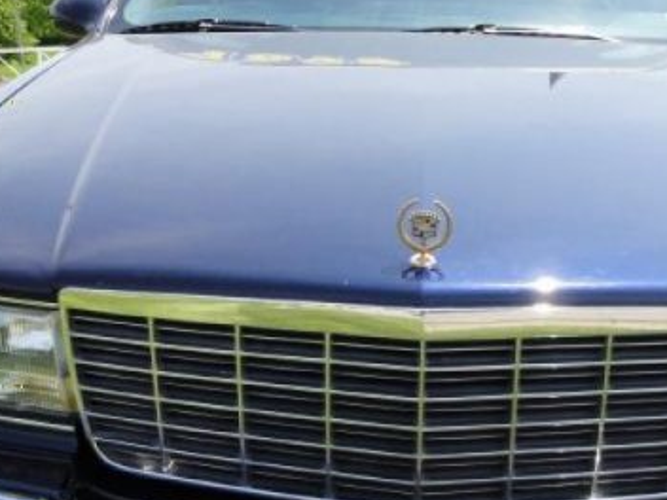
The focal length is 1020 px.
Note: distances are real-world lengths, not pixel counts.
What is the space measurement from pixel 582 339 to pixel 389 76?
88 cm

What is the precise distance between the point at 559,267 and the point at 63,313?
2.60 feet

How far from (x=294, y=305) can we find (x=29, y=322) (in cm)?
47

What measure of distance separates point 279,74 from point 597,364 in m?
1.06

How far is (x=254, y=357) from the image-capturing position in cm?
157

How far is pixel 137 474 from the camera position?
170cm

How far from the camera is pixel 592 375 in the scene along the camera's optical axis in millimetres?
1543

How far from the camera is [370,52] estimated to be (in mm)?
2411

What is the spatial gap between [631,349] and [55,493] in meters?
0.94

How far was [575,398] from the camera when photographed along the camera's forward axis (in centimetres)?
156

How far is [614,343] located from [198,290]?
642 mm

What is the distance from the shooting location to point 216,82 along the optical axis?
225cm

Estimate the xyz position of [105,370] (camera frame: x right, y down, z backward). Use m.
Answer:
(-0.37, 0.20, -1.67)

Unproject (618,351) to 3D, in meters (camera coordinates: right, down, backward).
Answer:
(0.44, 0.16, -1.54)

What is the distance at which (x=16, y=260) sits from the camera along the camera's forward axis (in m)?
1.70

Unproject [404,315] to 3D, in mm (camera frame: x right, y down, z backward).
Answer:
(105, 97, -1485)

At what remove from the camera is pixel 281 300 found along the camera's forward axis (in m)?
1.53

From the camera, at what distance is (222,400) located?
161 centimetres
